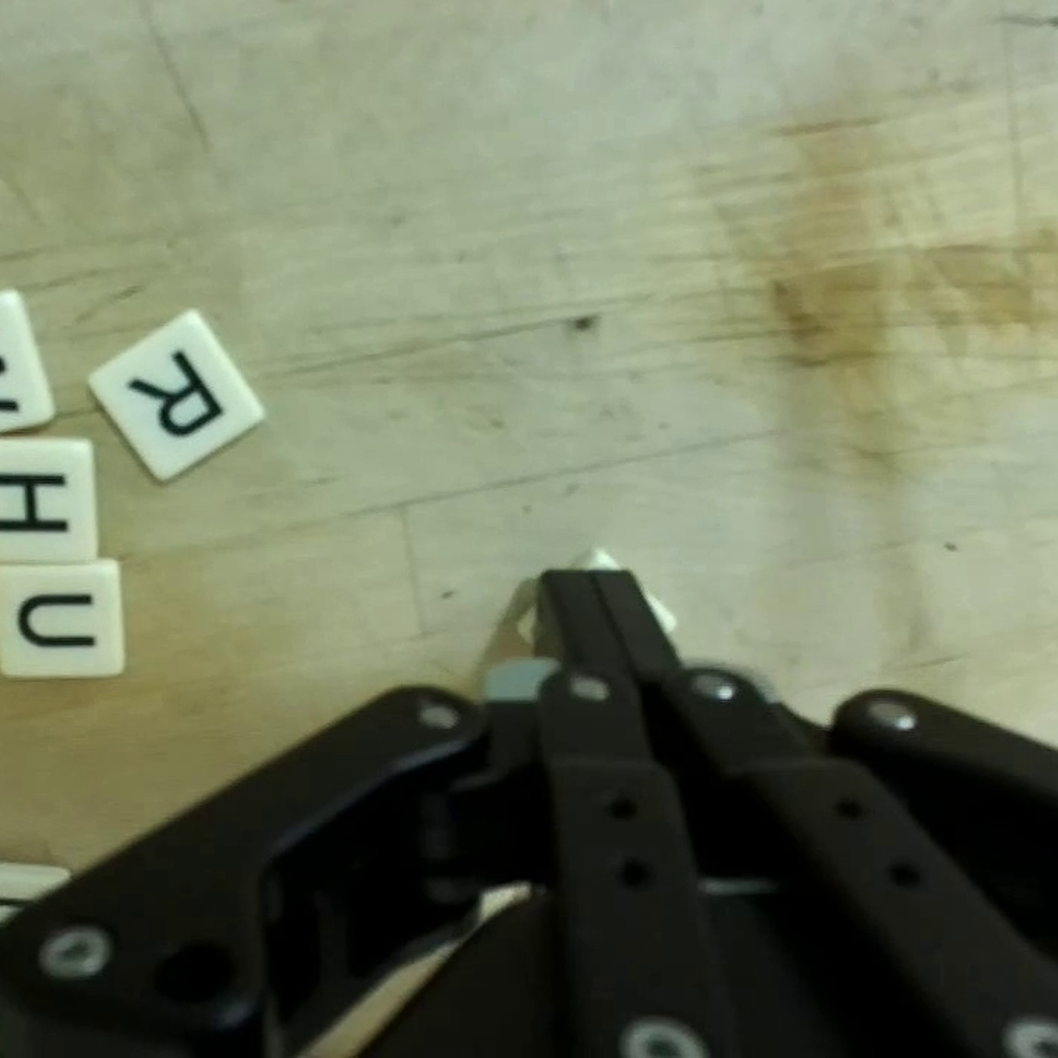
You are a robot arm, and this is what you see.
Q1. open gripper how much for the white tile at pixel (180, 401)? Use centimeters. Just the number.
A1. 1.9

